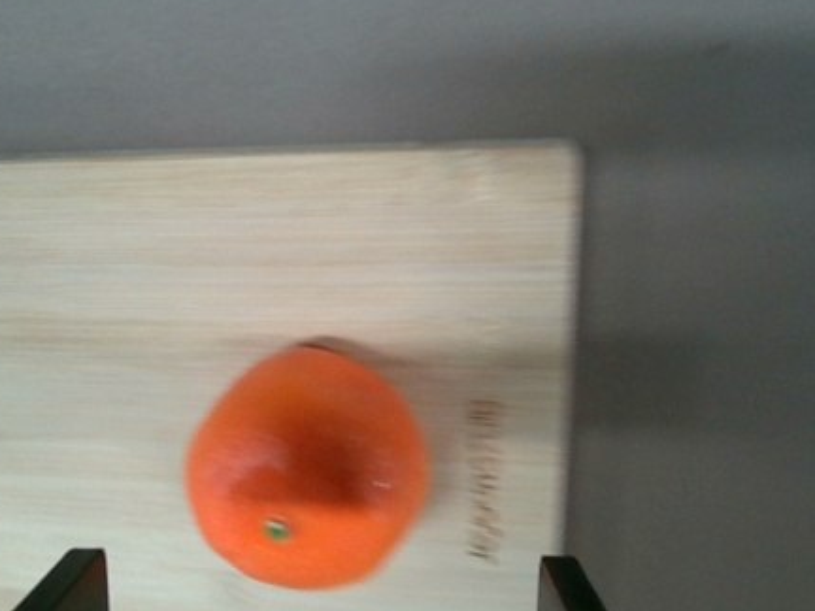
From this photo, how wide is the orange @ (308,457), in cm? 6.8
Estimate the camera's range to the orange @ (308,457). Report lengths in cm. 20.5
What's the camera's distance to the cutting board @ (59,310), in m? 0.260
